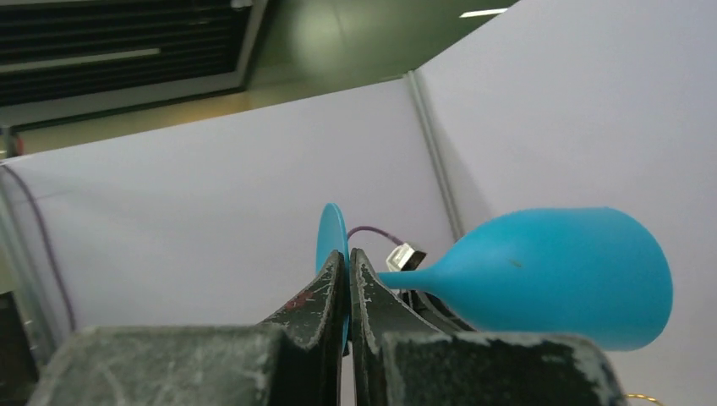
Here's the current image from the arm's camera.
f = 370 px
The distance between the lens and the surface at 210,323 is 852 millimeters.
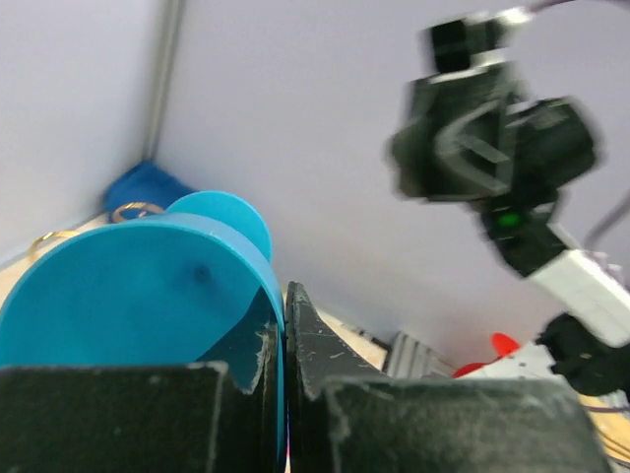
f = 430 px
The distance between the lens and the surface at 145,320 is 154 millimeters.
